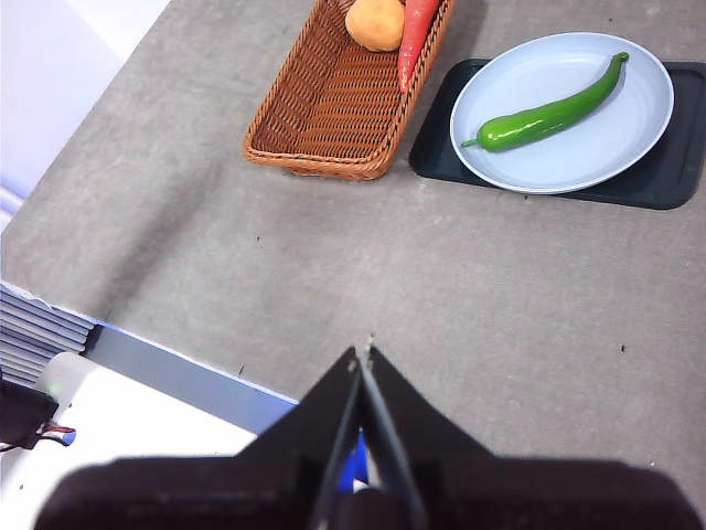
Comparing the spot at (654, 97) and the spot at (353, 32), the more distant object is the spot at (353, 32).
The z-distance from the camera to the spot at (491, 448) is 15.0 inches.
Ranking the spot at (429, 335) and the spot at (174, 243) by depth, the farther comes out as the spot at (174, 243).
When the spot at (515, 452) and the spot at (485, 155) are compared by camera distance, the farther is the spot at (485, 155).
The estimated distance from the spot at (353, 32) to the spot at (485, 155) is 9.5 inches.
